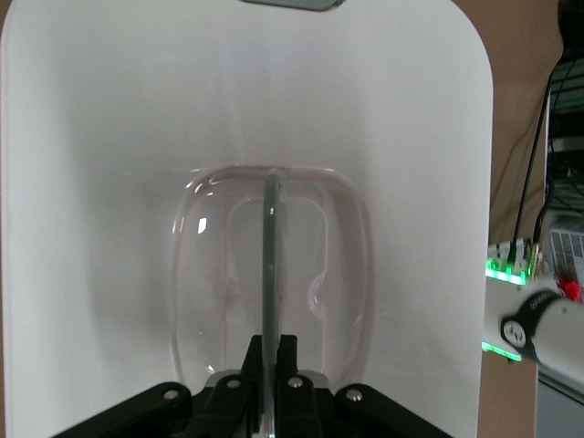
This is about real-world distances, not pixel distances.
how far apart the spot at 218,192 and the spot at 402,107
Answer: 0.118 m
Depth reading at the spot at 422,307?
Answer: 0.218 m
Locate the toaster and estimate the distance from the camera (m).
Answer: This image doesn't seem to have a toaster in it.
